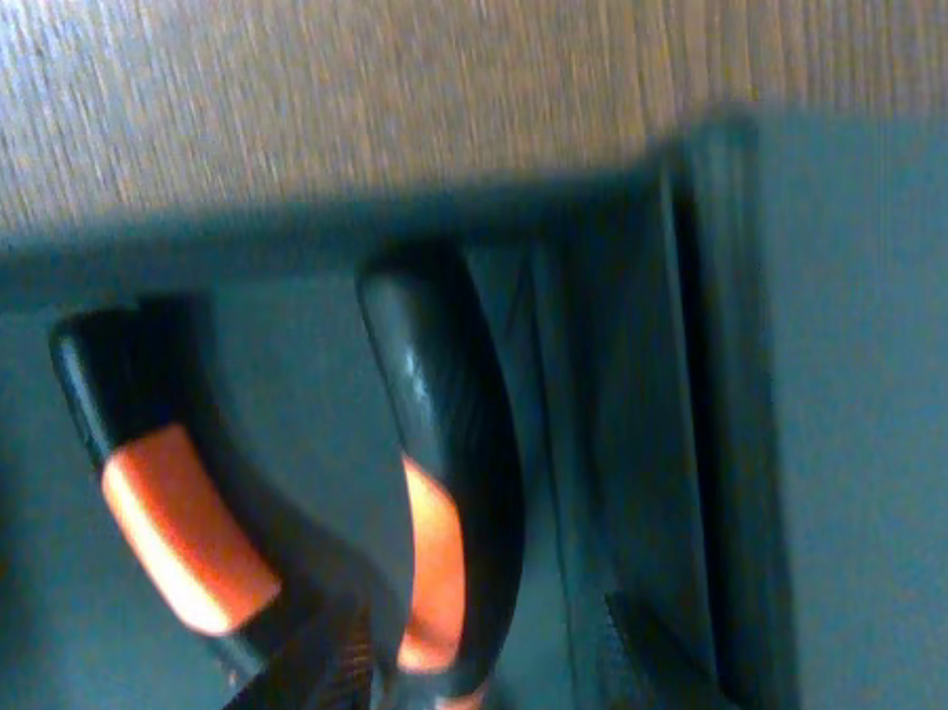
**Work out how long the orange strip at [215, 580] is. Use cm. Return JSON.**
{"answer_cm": 4.2}

